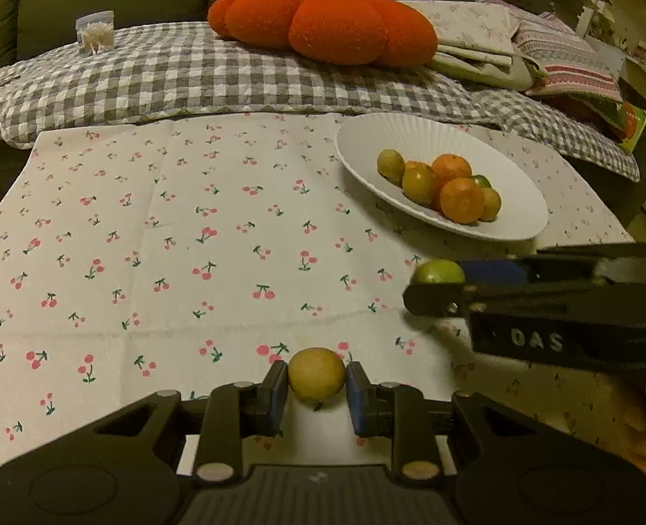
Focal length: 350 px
[request] Tell me which of the point at column 572, row 218 and the point at column 199, row 312 is more distant from the lens.
[reply] The point at column 572, row 218.
[request] Looking at this photo, what's the depth of the point at column 517, row 59? [mm]
[reply] 560 mm.
[request] Estimate the real-world distance between the point at column 48, row 348 and the point at column 199, row 312. [mm]
[reply] 104 mm.
[request] Depth check: which is nearer the camera, the point at column 88, row 357 or the point at column 318, row 31?
[reply] The point at column 88, row 357.
